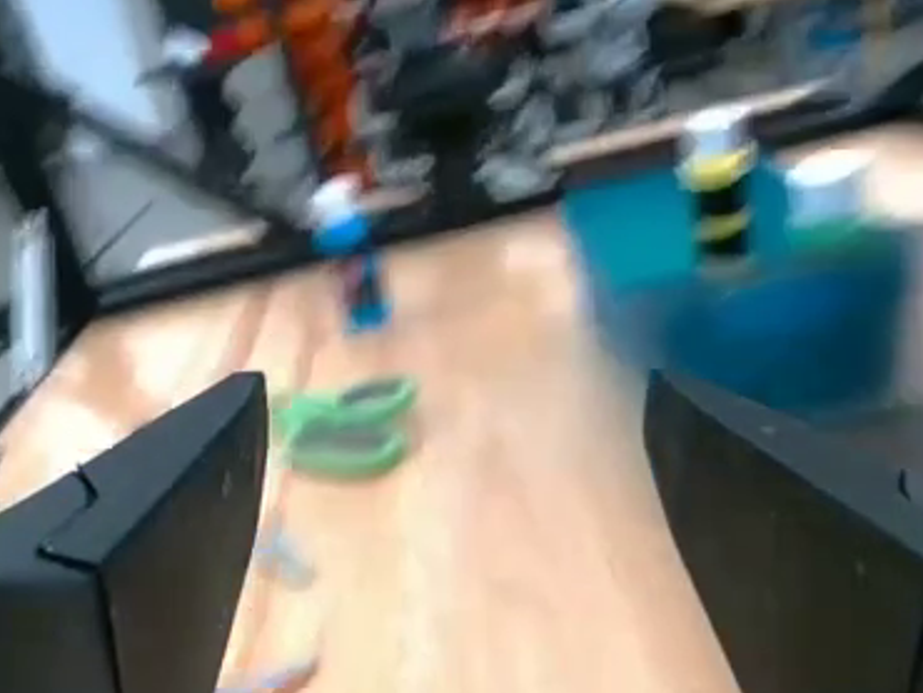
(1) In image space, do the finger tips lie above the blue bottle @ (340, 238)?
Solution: No.
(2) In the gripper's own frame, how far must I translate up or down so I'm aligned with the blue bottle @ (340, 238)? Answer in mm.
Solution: Down by 122 millimetres.
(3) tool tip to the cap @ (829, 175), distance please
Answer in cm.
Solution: 30.9 centimetres.
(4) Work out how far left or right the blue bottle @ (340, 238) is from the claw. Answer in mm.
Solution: Left by 34 millimetres.
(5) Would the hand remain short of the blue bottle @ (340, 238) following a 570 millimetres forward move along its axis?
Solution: No.
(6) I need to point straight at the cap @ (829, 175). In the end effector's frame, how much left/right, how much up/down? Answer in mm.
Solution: Right by 186 millimetres, down by 32 millimetres.
